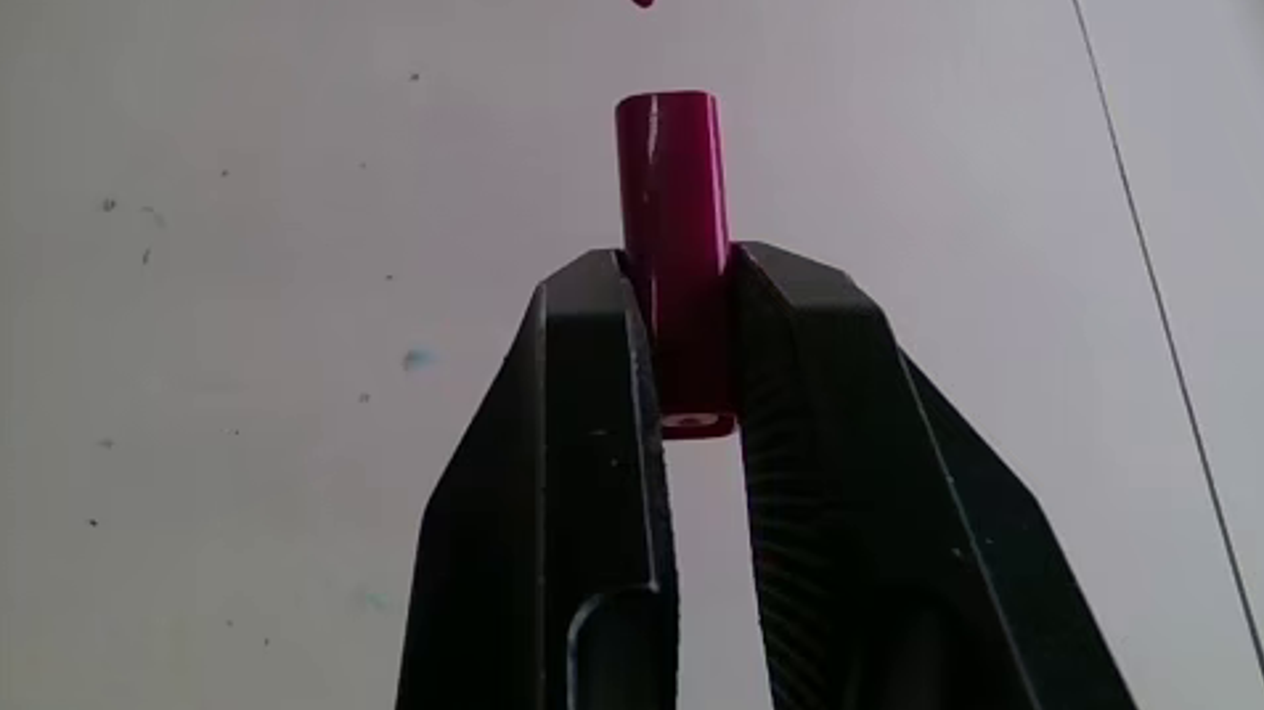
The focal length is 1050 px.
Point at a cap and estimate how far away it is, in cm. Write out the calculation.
Position in the image: (669, 237)
Opposite edges: (663, 94), (697, 437)
Size in pixels = √((697 − 663)² + (437 − 94)²) = 345 px
True size ≈ 3.3 cm
Depth = focal length × true size / size in pixels = 1050 × 3.3 / 345 = 10.0 cm
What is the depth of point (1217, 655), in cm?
22.8
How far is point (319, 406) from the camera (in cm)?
16.5
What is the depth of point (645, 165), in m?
0.101
